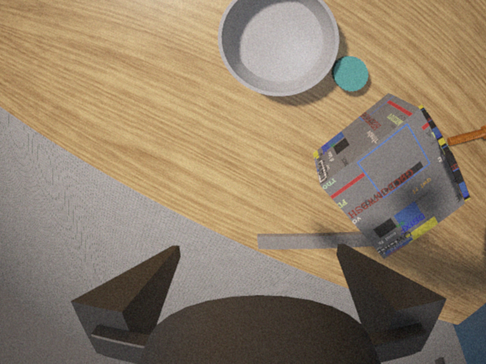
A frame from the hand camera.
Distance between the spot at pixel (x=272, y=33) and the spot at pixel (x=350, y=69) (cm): 8.0 cm
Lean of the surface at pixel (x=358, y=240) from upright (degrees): 90 deg
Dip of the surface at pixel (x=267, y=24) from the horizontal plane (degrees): 0 deg
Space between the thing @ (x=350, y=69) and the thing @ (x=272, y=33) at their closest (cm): 0.7 cm
